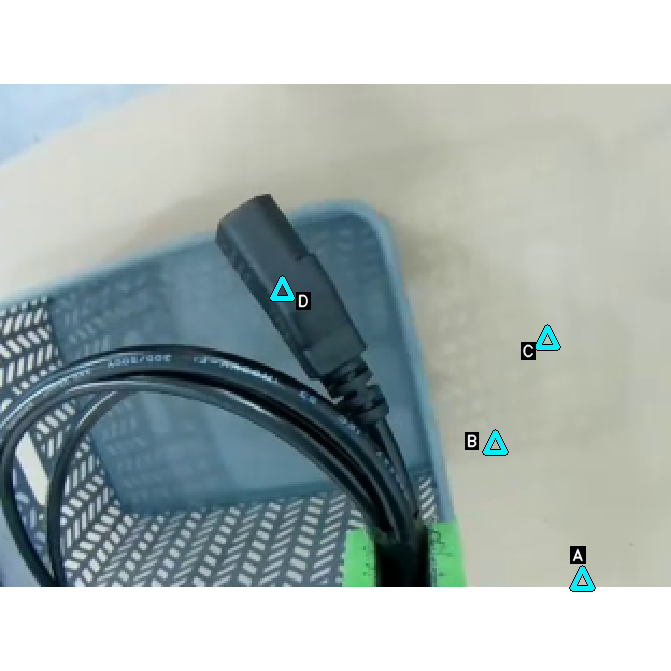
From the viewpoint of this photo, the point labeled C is 39.0 cm away.
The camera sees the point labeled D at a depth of 12.8 cm.
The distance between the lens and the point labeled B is 41.8 cm.
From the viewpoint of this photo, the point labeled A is 44.1 cm away.
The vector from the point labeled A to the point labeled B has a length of 16.0 cm.
